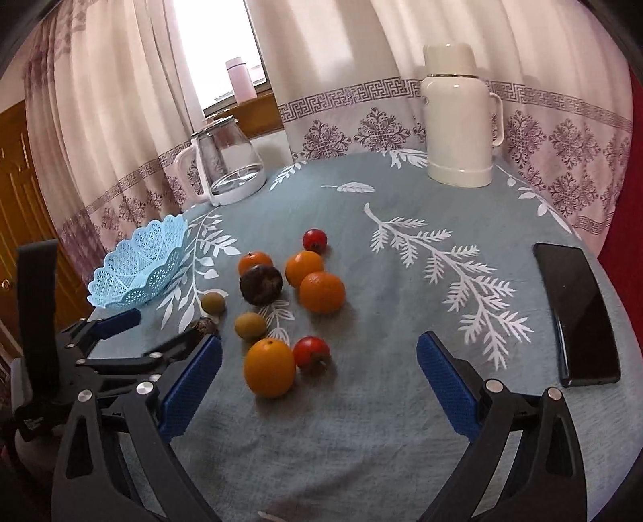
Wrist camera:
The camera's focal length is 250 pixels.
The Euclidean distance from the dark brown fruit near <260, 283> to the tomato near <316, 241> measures 8 centimetres.
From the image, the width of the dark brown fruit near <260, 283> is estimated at 4 centimetres.
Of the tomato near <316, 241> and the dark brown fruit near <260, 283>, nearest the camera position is the dark brown fruit.
